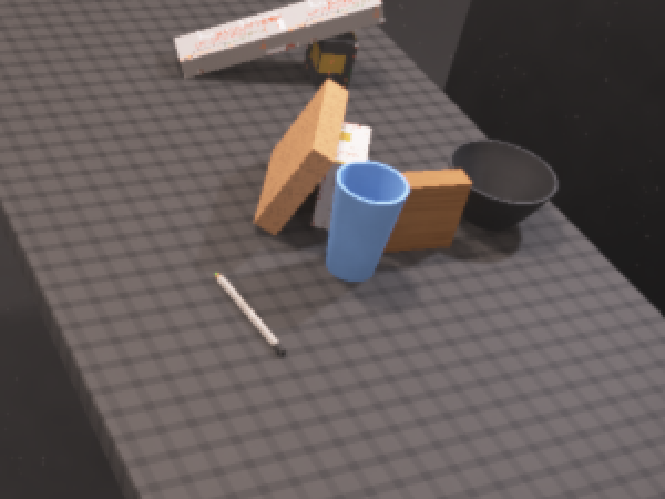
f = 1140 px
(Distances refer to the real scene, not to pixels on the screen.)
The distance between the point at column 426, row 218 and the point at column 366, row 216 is 117 millimeters.
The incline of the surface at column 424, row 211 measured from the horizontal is 90 degrees.
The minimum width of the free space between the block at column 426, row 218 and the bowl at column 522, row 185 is 14 millimeters.
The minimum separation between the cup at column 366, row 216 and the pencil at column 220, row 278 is 107 millimeters.
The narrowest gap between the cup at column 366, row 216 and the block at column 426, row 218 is 10 millimeters.
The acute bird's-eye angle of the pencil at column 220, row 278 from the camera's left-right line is 55 degrees.
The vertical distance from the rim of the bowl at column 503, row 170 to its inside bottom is 50 millimeters.
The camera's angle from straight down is 54 degrees.
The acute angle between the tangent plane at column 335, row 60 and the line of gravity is 0 degrees.
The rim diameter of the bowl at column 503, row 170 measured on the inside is 112 millimeters.
